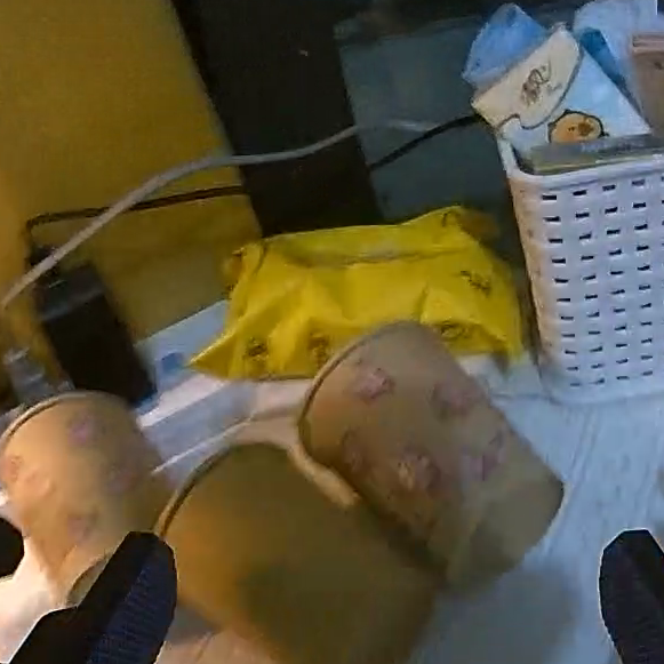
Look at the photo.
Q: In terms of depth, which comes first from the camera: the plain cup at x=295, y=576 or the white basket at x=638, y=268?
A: The plain cup
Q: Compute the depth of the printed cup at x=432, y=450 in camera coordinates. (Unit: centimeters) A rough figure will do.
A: ~23cm
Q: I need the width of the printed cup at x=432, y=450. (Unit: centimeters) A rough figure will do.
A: ~6cm
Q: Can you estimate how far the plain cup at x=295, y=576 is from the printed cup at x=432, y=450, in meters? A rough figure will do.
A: ~0.06m
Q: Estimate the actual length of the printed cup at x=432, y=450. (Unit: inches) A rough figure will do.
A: ~4in
